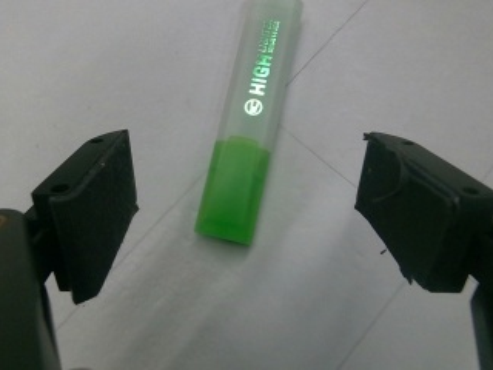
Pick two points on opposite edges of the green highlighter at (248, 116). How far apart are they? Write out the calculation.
True span ≈ 2.4 cm
Opposite edges: (224, 111), (278, 124)
Apparent span = sqrt((278 - 224)^2 + (124 - 111)^2) = 56 px
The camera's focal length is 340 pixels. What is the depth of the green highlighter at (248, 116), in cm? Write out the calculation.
Distance = focal length * true span / apparent span = 340 * 2.4 / 56 = 14.6 cm
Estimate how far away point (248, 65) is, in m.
0.143
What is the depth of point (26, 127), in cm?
15.7
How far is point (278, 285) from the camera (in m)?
0.137
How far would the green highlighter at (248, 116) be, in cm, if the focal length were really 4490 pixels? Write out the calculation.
Distance = focal length * true span / apparent span = 4490 * 2.4 / 56 = 192.4 cm
